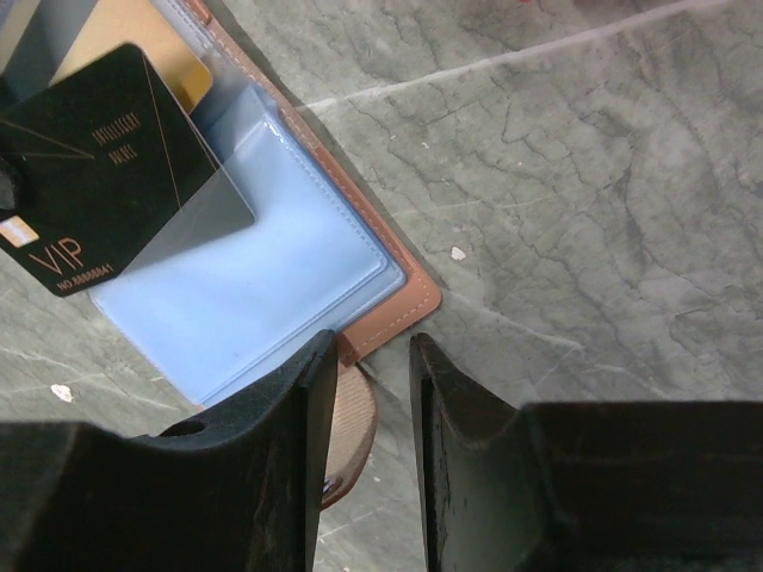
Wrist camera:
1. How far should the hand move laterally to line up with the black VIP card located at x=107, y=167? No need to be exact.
3 in left to line up with the black VIP card located at x=107, y=167.
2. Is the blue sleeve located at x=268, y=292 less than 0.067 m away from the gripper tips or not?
yes
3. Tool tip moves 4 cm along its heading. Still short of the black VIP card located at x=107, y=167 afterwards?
no
